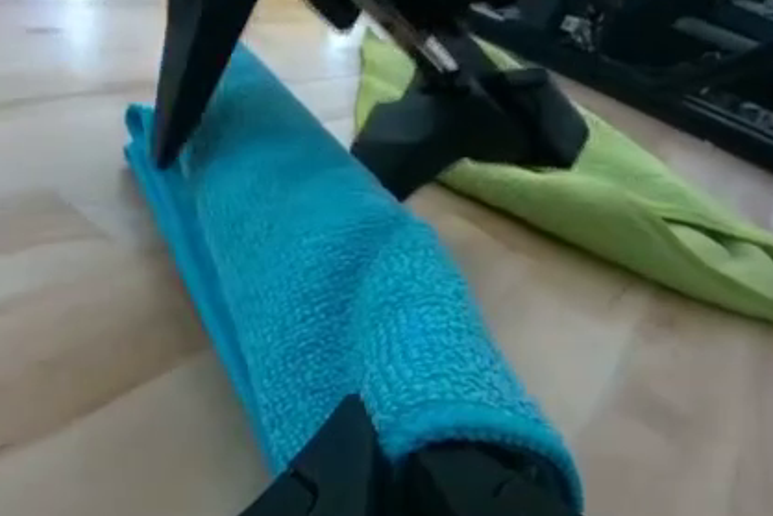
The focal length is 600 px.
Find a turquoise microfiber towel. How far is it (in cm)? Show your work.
Location: (330, 293)
Opposite edges: (233, 380), (445, 251)
Apparent size = √((445 - 233)² + (380 - 251)²) = 248 px
Real size ≈ 5.9 cm
Distance = focal length × real size / apparent size = 600 × 5.9 / 248 = 14.3 cm
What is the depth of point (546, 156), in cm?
21.3
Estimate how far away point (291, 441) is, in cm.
11.6
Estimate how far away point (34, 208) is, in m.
0.19
